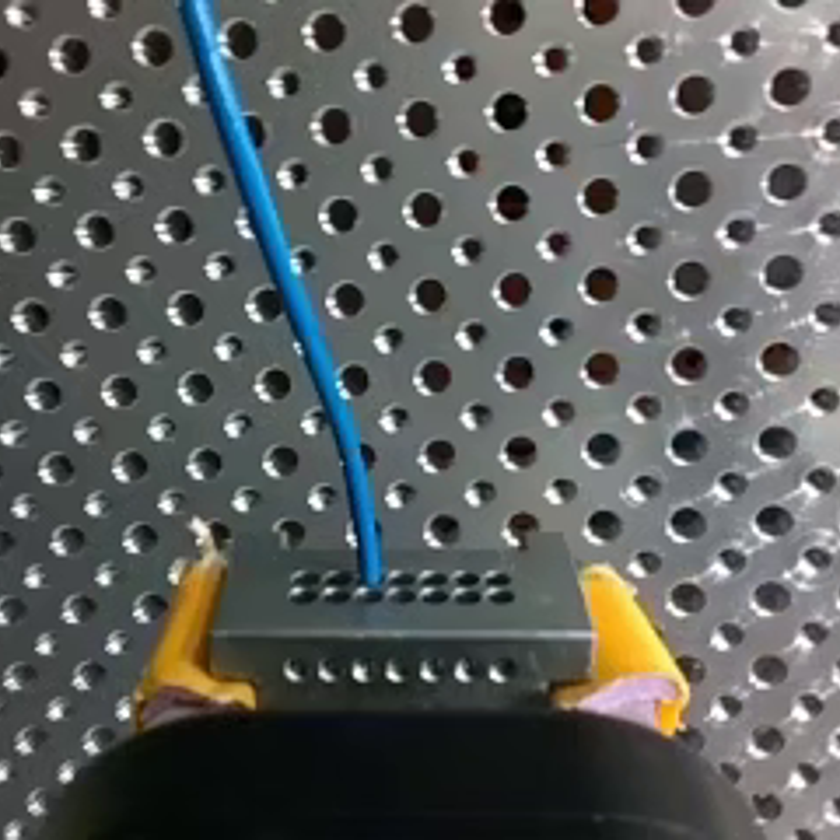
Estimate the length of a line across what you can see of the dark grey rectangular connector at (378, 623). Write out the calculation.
Actual size ≈ 4.0 cm
Edge pixels: (214, 626), (589, 621)
Size in the image = √((589 − 214)² + (626 − 621)²) = 375 px
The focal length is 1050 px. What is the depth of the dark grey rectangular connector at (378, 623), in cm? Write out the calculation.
Depth = focal length × actual size / size in the image = 1050 × 4.0 / 375 = 11.2 cm
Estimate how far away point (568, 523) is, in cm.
26.4
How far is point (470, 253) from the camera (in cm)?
25.1
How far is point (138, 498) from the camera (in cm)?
27.6
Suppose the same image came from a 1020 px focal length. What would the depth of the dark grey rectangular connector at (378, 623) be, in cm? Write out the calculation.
Depth = focal length × actual size / size in the image = 1020 × 4.0 / 375 = 10.9 cm
